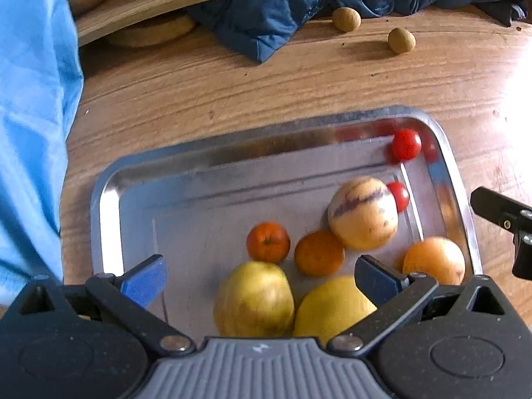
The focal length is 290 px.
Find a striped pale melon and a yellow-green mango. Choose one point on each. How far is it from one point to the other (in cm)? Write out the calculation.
Striped pale melon: pixel (363, 213), depth ≈ 16.7 cm
Yellow-green mango: pixel (255, 298), depth ≈ 15.8 cm
Gap across the image ≈ 8.0 cm
Depth gap = 16.7 - 15.8 = 0.9 cm
Straight-line distance = √(gap across the image² + depth gap²) = √(8.0² + 0.9²) = 8.1 cm
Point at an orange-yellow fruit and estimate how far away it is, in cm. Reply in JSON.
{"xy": [435, 261], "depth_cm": 16.5}
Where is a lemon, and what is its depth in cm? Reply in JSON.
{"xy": [332, 306], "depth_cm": 15.4}
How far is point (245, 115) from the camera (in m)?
0.247
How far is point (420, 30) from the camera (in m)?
0.260
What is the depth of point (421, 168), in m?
0.219
